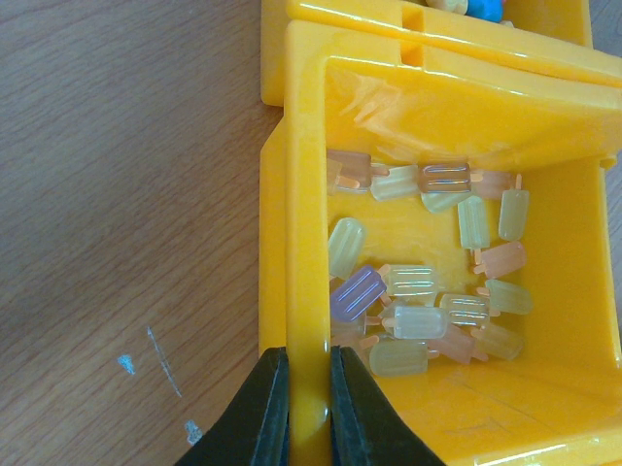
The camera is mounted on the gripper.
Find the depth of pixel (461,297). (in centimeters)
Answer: 18.9
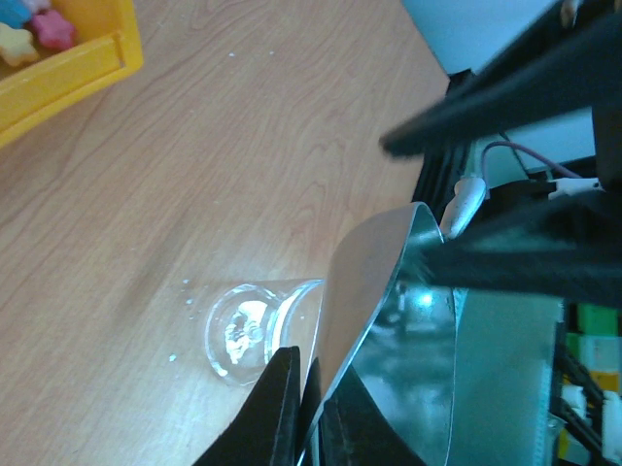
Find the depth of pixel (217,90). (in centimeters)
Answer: 32.4
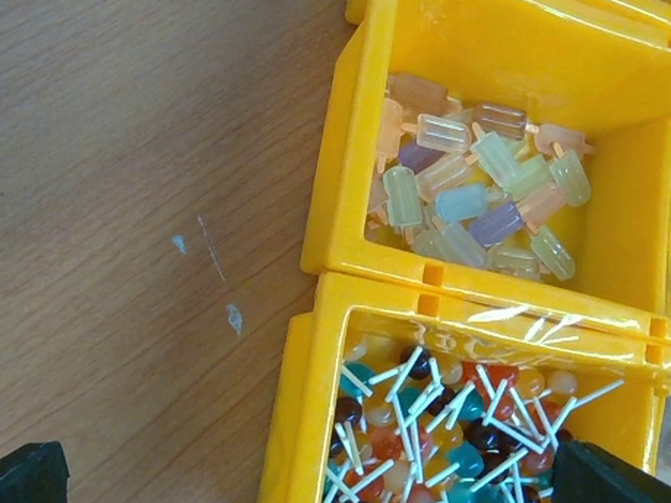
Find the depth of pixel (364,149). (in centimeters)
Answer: 19.2
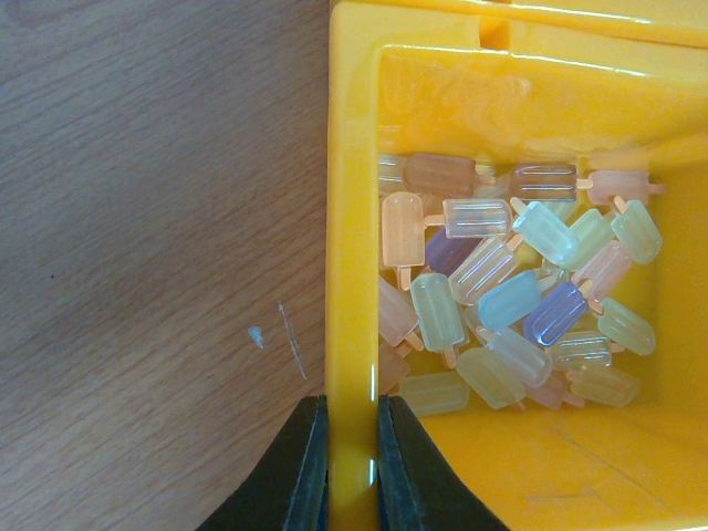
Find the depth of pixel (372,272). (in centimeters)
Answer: 9.0
